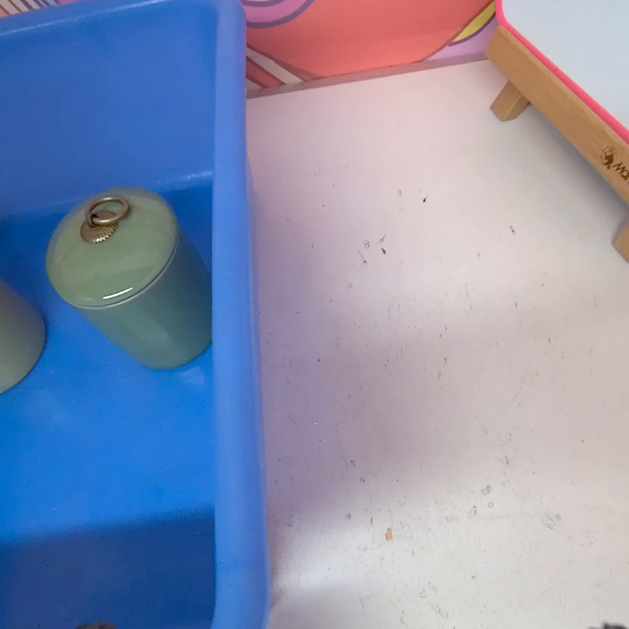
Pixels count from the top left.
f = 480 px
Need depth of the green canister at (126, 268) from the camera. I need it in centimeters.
27.5
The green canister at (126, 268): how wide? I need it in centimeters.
7.4
